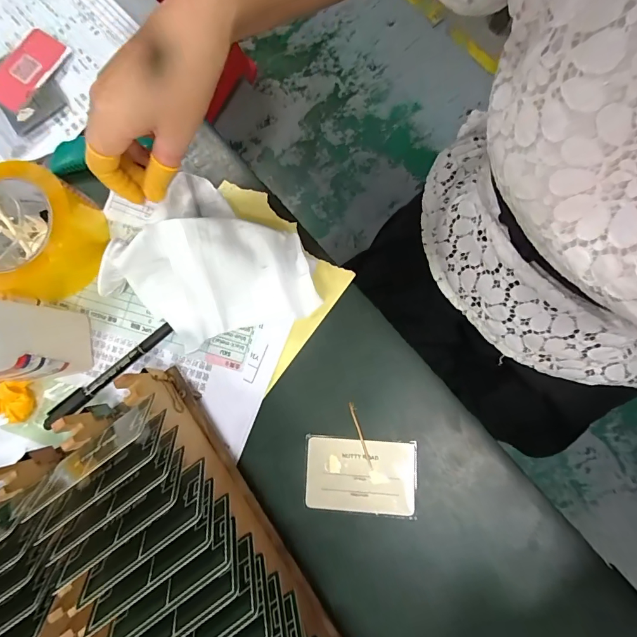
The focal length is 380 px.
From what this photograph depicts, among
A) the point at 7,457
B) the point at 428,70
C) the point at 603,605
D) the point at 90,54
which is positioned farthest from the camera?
the point at 428,70

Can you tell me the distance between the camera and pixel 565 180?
0.233m

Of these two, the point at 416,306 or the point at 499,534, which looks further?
the point at 416,306

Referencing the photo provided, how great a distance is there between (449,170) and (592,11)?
26.9cm

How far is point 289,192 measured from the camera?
114.9cm

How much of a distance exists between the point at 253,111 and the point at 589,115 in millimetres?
1148

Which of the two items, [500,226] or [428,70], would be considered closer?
[500,226]

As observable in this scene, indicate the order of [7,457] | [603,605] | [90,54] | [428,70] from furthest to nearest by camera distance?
[428,70] → [90,54] → [7,457] → [603,605]

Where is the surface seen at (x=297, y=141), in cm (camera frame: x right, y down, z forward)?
(-6.6, -54.9, 117.0)

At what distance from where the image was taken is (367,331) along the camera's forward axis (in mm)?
333

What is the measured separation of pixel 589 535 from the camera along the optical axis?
957mm

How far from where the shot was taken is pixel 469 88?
1.112m

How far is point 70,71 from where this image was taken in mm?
383

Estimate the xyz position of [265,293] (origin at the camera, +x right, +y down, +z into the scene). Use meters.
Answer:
(-0.046, -0.022, 0.331)

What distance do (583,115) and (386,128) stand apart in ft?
3.424

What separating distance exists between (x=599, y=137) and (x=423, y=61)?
1175 millimetres

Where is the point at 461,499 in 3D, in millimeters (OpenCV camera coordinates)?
(115, 145, 314)

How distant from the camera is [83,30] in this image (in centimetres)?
39.0

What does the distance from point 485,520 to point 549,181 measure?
0.257 metres

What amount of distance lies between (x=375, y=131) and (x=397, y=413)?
3.428ft

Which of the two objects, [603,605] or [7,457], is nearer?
[603,605]

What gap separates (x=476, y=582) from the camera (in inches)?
12.10

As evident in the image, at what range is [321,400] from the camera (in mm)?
325
